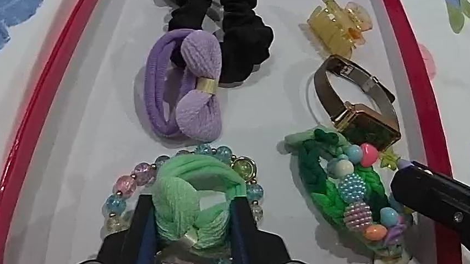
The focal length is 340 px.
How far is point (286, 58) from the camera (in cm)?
19.5
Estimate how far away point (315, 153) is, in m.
0.153
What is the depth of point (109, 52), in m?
0.157
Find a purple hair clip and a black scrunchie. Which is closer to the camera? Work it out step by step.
Purple hair clip: at (196, 117), depth ≈ 14.3 cm
Black scrunchie: at (247, 40), depth ≈ 16.9 cm
Compare the depths: 14.3 < 16.9
Closer: purple hair clip
